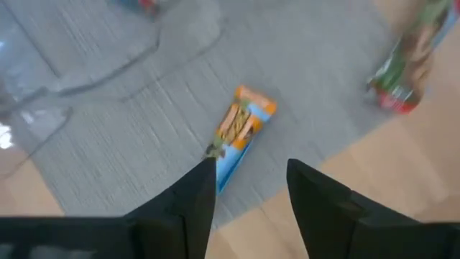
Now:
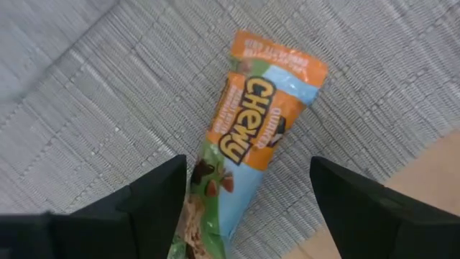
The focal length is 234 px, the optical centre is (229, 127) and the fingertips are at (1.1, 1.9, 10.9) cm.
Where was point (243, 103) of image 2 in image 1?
[235, 117]
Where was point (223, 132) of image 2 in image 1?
[224, 130]
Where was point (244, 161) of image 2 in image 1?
[232, 144]
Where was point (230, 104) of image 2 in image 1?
[229, 117]
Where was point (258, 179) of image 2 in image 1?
[238, 153]
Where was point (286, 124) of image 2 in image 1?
[253, 130]
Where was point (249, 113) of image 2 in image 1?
[237, 122]
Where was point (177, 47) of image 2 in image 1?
[209, 87]
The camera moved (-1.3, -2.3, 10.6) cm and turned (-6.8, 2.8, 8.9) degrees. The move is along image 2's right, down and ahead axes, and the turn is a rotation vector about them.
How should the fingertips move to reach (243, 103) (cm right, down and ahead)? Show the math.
Match in image 1: (235, 117)
Lens distortion: small
Corrected for the turn = (235, 117) rotated by (6.8, -2.8, -8.9) degrees = (220, 89)
Disparity in x = 220 - 243 = -23 px
Pixels from centre = 220 - 229 = -9 px
Depth = (focal length · move right - pixels from centre · move ahead) / disparity = (234 · (-1.3) - (-9) · 10.6) / (-23) = (-304.2 - (-95.4)) / (-23) = -208.8 / (-23) = 9.1 cm
Right of the camera = (x - centre x) · depth / focal length = (243 - 229) · 9.1 / 234 = 0.5 cm
Down from the camera = (y - centre y) · depth / focal length = (103 - 127) · 9.1 / 234 = -0.9 cm
From the fingertips = (right, down, depth) - fingertips = (0.5, -0.9, 9.1) - (1.1, 1.9, 10.9) = (-0.6, -2.8, -1.8) cm
Between the fingers? no
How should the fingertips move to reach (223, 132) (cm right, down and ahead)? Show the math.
Match in image 1: (224, 130)
Lens distortion: small
Corrected for the turn = (224, 130) rotated by (6.8, -2.8, -8.9) degrees = (211, 104)
Disparity in y = 104 - 132 = -28 px
Pixels from centre = 104 - 127 = -23 px
Depth = (focal length · move down - pixels from centre · move ahead) / disparity = (234 · (-2.3) - (-23) · 10.6) / (-28) = (-538.2 - (-243.8)) / (-28) = -294.4 / (-28) = 10.5 cm
Right of the camera = (x - centre x) · depth / focal length = (223 - 229) · 10.5 / 234 = -0.3 cm
Down from the camera = (y - centre y) · depth / focal length = (132 - 127) · 10.5 / 234 = 0.2 cm
From the fingertips = (right, down, depth) - fingertips = (-0.3, 0.2, 10.5) - (1.1, 1.9, 10.9) = (-1.4, -1.7, -0.4) cm
Between the fingers? maybe
